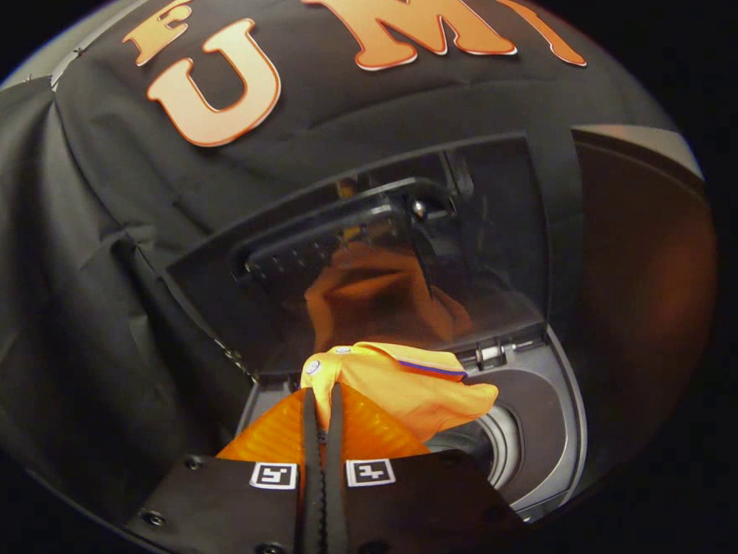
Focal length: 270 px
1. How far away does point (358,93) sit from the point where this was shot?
394 mm
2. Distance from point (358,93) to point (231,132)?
276 mm
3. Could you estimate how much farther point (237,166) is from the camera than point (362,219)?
289 mm
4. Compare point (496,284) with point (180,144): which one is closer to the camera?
point (496,284)
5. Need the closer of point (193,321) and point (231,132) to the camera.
point (231,132)
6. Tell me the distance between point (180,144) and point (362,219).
578 mm
